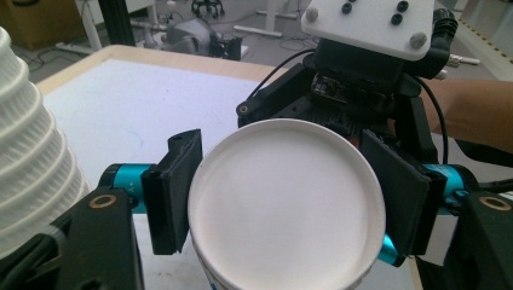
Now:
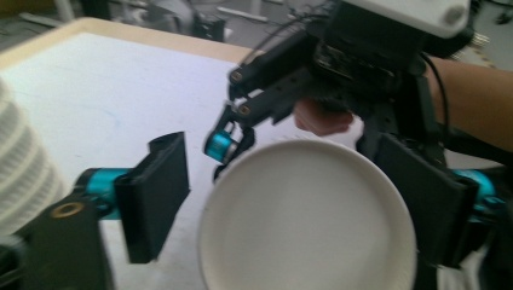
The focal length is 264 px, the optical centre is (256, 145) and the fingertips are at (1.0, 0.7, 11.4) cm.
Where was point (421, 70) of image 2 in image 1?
[417, 91]
